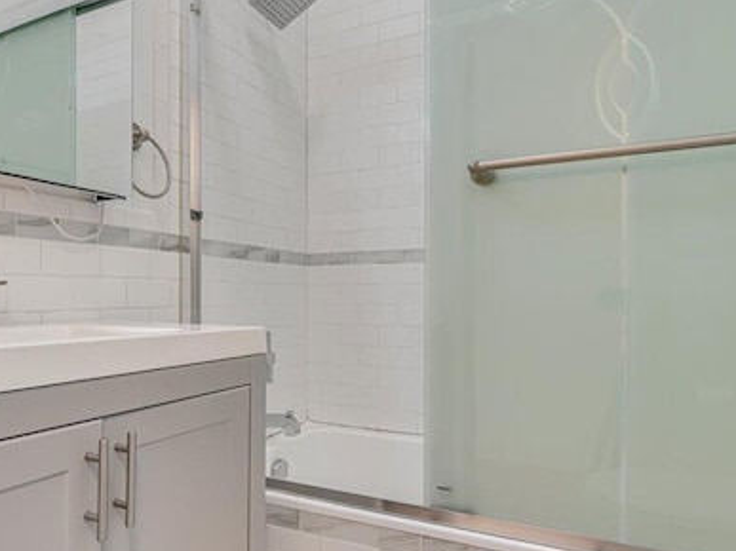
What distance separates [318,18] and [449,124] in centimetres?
143

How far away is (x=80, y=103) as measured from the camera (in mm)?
1505

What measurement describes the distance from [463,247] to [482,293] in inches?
4.8

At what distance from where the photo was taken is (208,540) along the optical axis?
1065 millimetres

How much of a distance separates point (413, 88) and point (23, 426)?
210 cm

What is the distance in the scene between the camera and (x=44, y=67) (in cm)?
139

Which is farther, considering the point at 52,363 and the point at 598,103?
the point at 598,103

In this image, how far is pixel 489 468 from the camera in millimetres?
1495

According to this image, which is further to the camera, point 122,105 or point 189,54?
point 189,54

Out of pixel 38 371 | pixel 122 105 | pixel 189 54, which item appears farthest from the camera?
pixel 189 54

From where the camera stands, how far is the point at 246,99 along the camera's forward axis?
228 cm

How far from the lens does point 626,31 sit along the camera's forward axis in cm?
140

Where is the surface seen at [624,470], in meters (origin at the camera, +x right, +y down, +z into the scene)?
(0.54, 0.42, 1.38)

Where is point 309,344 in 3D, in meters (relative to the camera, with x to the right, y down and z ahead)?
(-0.26, 0.30, 2.68)

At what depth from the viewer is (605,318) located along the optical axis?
1.41m

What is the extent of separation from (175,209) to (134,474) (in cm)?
113

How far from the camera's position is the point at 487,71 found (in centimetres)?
153

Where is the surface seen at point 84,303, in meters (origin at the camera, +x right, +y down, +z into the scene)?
(-0.71, 0.07, 1.48)

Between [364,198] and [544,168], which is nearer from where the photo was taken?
[544,168]

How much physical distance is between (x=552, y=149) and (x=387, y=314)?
123 cm

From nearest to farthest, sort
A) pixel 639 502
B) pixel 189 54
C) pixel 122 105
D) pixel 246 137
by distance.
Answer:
pixel 639 502 → pixel 122 105 → pixel 189 54 → pixel 246 137

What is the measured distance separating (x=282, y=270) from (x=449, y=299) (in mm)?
1108

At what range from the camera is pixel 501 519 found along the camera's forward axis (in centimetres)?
145
